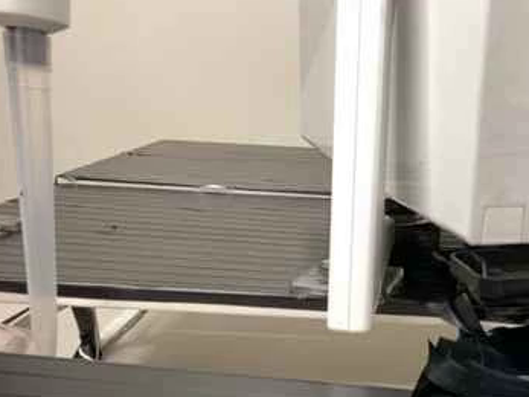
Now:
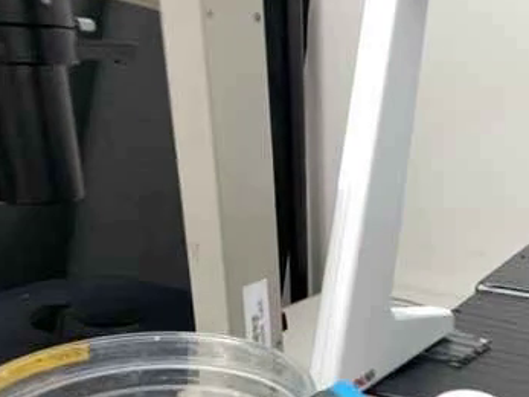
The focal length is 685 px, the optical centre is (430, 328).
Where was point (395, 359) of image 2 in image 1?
out of view
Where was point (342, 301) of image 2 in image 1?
out of view
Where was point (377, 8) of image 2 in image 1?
out of view
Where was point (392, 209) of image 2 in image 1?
out of view
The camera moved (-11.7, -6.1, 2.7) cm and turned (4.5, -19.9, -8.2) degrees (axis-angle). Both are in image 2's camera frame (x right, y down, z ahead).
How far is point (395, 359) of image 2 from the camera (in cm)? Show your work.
Same point in image 1: out of view, so can't triangulate
Depth: about 41.2 cm
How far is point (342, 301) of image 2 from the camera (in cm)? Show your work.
Same point in image 1: out of view, so can't triangulate
Depth: about 36.3 cm
